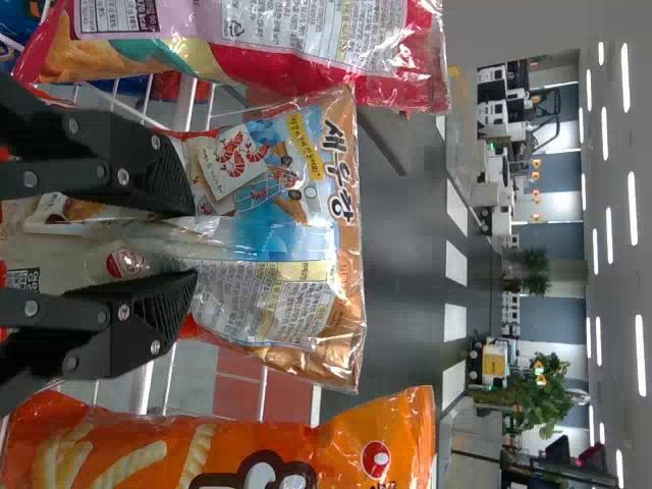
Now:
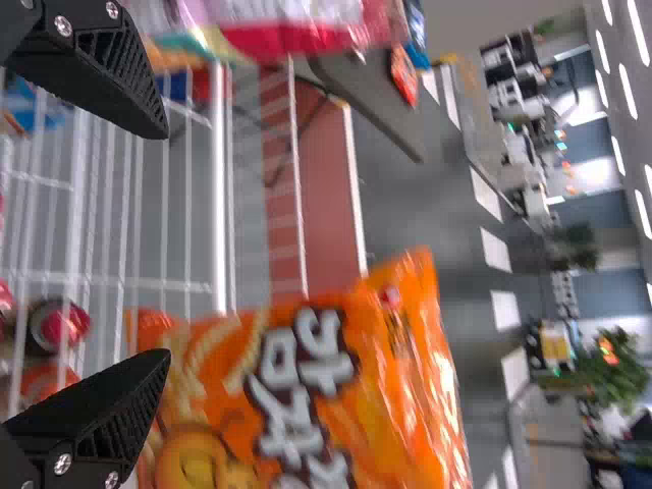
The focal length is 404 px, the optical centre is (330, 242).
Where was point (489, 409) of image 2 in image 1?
hidden
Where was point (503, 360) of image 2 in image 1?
[445, 372]
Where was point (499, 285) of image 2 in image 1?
[453, 298]
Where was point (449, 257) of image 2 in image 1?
[411, 264]
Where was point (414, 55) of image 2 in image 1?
hidden
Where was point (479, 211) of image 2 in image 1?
[447, 222]
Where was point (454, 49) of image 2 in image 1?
[457, 63]
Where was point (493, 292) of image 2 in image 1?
[446, 304]
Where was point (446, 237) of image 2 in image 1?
[412, 245]
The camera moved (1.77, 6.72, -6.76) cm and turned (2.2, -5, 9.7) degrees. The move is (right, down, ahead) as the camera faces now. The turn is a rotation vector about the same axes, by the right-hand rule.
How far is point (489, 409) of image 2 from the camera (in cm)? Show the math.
Match in image 1: hidden, so can't triangulate
Depth by eye ≈ 447.0 cm
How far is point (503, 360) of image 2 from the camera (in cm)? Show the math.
Match in image 1: (445, 372)
Lens distortion: small
Without the rotation = (445, 372) rotated by (-2.2, 5, -9.7) degrees = (509, 368)
Shift in y = 368 - 360 = 8 px, too small to triangulate
Depth by eye ≈ 526.9 cm
